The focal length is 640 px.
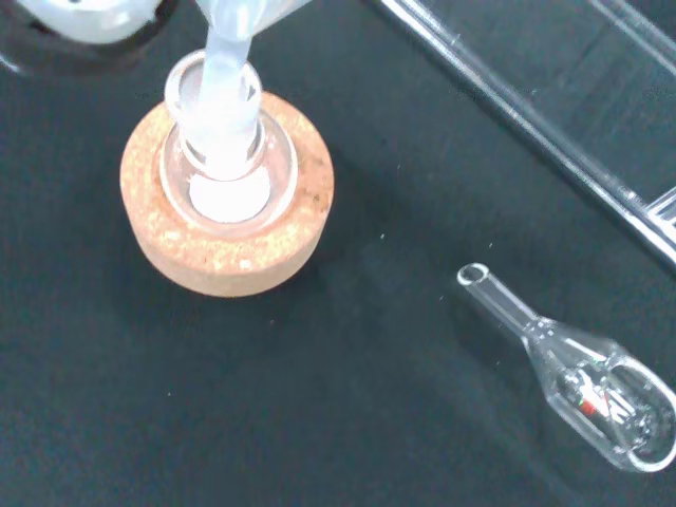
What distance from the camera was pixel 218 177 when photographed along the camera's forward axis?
0.753ft

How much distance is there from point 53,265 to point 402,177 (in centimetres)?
14.8

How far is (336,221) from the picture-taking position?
276mm

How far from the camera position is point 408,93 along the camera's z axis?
0.31m

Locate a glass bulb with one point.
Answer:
[592, 385]

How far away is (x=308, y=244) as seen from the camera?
0.24 m

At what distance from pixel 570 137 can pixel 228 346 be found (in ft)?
0.62

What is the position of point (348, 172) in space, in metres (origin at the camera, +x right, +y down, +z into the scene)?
(0.003, -0.036, 0.285)

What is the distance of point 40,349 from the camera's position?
236mm

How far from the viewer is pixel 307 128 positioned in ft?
0.84

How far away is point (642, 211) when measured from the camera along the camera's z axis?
305 millimetres

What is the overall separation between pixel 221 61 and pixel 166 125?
0.07 meters

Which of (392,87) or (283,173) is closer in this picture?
(283,173)

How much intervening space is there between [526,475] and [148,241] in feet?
0.55

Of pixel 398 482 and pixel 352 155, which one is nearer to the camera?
pixel 398 482

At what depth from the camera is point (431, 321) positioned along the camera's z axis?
0.878 feet

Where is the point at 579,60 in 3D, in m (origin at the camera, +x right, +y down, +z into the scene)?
(0.121, -0.099, 0.331)
